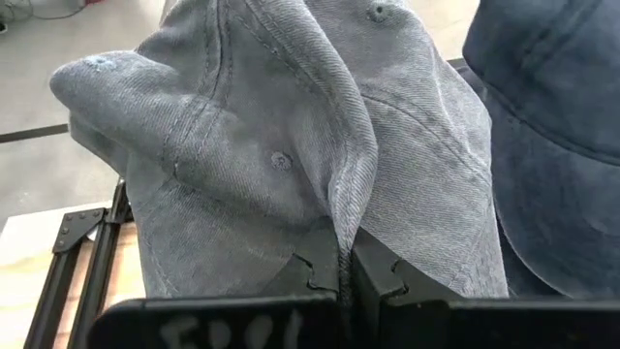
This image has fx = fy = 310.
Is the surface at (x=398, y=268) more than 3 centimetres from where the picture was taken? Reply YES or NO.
YES
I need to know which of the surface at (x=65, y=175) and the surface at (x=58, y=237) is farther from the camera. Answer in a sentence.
Of the surface at (x=65, y=175) and the surface at (x=58, y=237), the more distant from the viewpoint is the surface at (x=65, y=175).
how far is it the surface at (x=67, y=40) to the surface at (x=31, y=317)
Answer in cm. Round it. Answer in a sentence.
The vector from the surface at (x=67, y=40) to the surface at (x=31, y=317) has a length of 225 centimetres.
